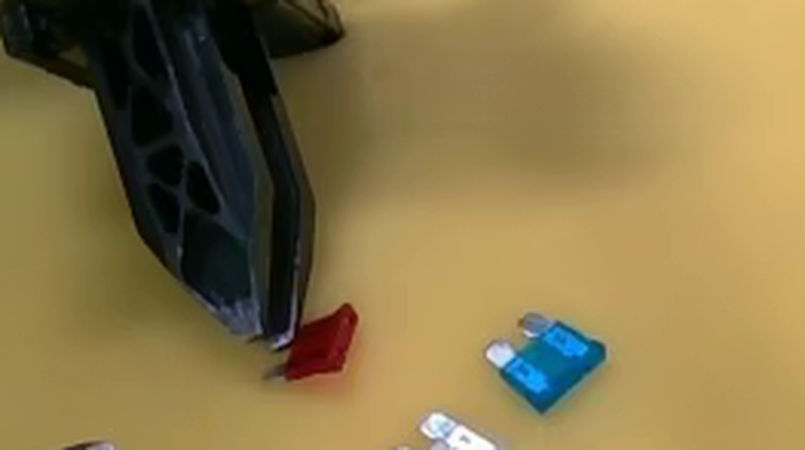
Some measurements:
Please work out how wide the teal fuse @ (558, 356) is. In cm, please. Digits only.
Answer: 1.7
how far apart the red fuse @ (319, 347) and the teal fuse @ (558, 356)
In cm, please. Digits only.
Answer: 4.8
